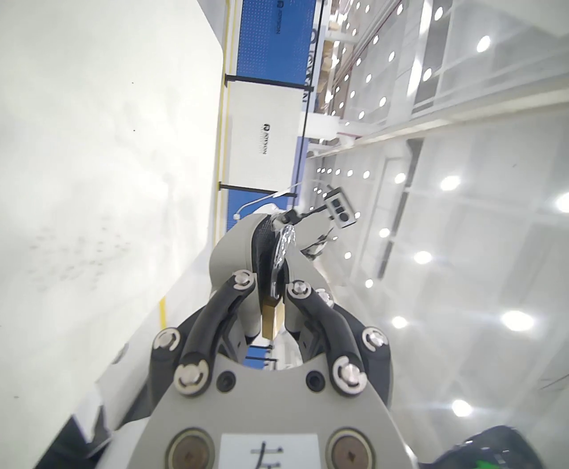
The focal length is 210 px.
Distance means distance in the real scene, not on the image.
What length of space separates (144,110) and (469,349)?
7.739 metres

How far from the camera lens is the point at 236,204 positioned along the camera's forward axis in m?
3.409

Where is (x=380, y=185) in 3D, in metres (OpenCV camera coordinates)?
(3.816, -1.777, 7.753)

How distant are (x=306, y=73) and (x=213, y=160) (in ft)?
9.515

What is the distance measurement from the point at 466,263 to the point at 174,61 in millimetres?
7220

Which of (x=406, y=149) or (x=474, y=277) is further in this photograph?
(x=406, y=149)

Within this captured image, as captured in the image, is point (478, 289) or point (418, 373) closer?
point (478, 289)

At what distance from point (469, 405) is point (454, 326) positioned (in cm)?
202.6

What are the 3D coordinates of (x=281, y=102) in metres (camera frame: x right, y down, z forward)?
(0.062, -1.815, 2.884)

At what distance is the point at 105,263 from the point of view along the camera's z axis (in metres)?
0.264

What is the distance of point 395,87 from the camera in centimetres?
648.6

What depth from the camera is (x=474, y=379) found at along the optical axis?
4.929 meters

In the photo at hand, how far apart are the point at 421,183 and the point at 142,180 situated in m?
7.839

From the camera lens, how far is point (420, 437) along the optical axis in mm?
5991

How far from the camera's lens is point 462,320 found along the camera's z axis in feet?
17.443

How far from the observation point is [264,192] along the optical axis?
3.278 metres

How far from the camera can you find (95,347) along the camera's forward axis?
267mm

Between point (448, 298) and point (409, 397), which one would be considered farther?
point (409, 397)

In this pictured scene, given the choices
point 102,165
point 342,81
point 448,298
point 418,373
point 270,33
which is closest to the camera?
point 102,165

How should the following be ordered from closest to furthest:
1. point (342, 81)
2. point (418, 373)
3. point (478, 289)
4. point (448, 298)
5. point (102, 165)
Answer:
point (102, 165), point (478, 289), point (448, 298), point (418, 373), point (342, 81)

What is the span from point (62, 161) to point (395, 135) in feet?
27.902

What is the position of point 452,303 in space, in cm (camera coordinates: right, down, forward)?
(477.8, 189.3, 555.0)

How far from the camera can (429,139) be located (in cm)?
620.1
